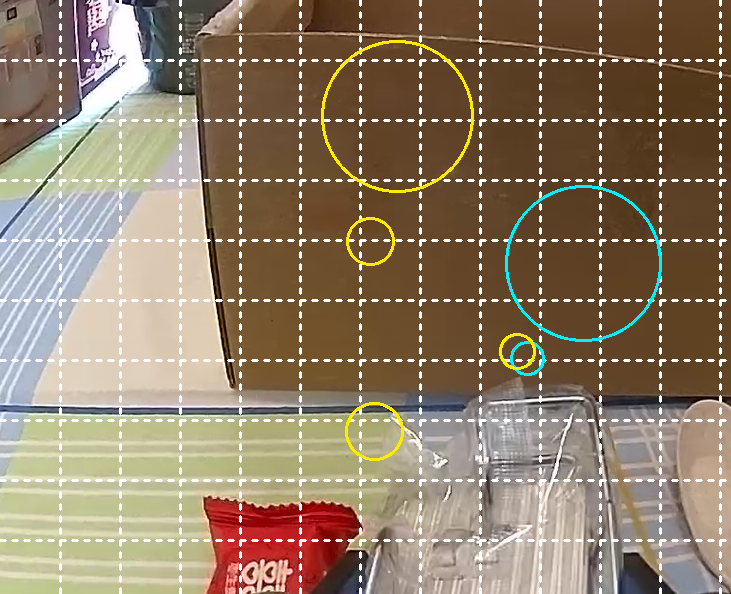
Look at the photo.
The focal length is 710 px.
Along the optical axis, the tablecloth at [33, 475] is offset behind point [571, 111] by 3.6 centimeters.
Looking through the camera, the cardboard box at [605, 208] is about 20.4 centimeters away.
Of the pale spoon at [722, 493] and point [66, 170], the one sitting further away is point [66, 170].
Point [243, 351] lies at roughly 24.5 centimeters from the camera.
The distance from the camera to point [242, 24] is 21.4 centimeters.
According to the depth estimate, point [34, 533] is 20.3 centimeters from the camera.
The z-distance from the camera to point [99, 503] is 21.4 centimeters.
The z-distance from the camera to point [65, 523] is 20.7 centimeters.
